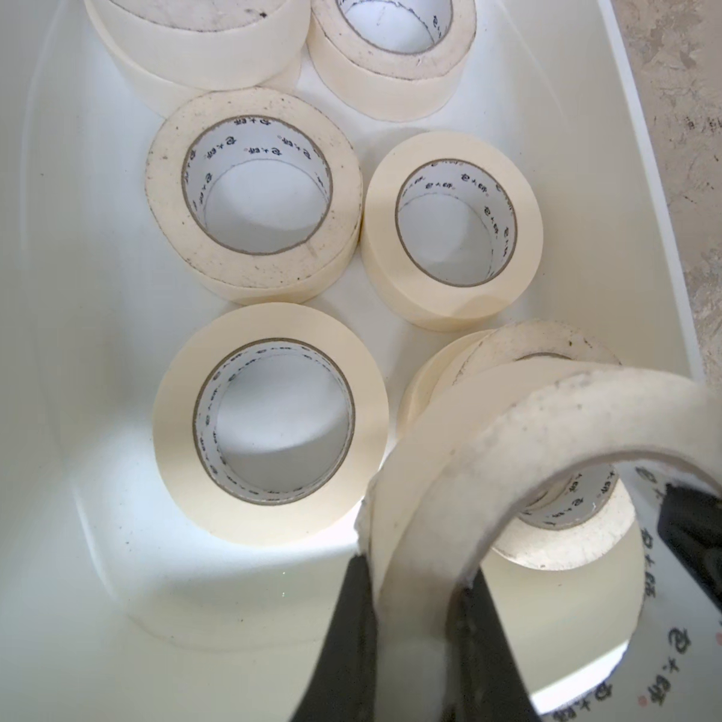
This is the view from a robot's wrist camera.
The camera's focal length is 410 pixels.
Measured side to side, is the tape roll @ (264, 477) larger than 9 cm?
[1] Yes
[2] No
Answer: 1
